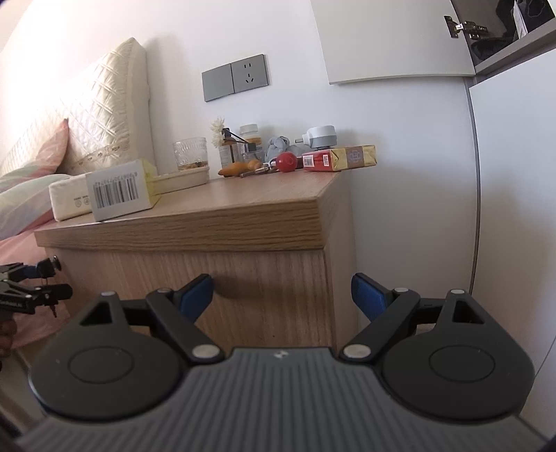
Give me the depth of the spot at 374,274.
0.589 metres
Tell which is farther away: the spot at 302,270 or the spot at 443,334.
the spot at 302,270
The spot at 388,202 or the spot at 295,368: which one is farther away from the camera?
the spot at 388,202
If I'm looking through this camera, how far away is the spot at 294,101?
0.539 metres
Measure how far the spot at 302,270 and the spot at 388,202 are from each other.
0.470 metres
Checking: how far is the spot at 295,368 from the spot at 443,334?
0.042 metres
